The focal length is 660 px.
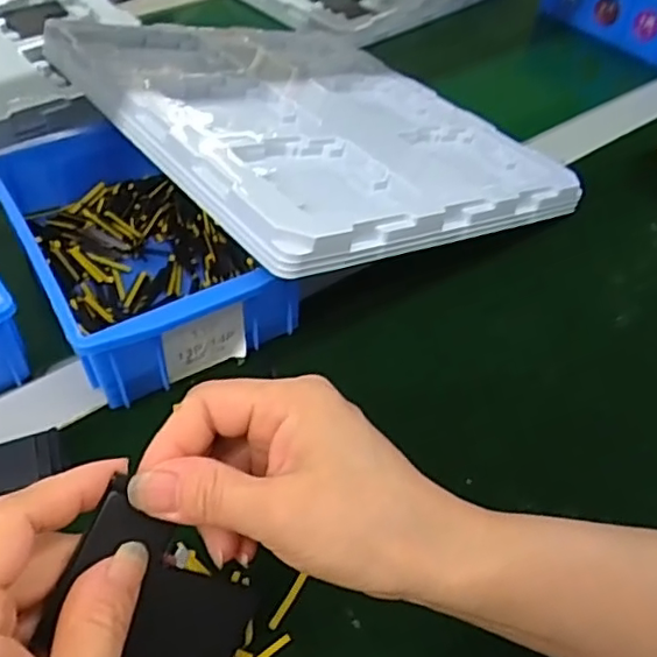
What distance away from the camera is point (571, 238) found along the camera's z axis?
1.646ft

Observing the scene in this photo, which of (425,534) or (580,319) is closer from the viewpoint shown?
(425,534)

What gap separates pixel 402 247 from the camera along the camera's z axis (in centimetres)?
38.9

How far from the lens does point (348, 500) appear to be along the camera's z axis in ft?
0.706

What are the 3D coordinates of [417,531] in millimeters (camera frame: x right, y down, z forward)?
(30, 67, 220)

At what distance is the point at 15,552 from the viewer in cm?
19.4

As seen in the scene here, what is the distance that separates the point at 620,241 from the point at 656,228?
36 millimetres

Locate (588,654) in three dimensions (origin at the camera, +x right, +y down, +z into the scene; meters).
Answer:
(0.096, 0.120, 0.244)

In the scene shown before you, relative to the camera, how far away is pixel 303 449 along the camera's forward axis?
0.736ft

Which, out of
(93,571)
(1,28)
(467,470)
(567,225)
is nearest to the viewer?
(93,571)

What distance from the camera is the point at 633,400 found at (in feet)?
1.228

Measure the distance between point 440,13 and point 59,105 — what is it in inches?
18.21

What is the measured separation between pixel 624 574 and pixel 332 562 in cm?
10.3

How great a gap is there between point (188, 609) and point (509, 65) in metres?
0.810

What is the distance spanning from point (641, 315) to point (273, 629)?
30.7 cm

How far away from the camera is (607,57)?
77.8 cm

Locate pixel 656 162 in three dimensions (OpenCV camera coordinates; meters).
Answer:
(0.284, -0.144, 0.575)

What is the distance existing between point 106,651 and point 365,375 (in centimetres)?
23.3

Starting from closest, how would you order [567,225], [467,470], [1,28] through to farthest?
[467,470] < [567,225] < [1,28]

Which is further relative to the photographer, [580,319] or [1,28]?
[1,28]

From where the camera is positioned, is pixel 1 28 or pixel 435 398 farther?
pixel 1 28

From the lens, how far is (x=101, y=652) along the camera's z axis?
0.643 feet

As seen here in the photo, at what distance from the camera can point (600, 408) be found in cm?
37.7
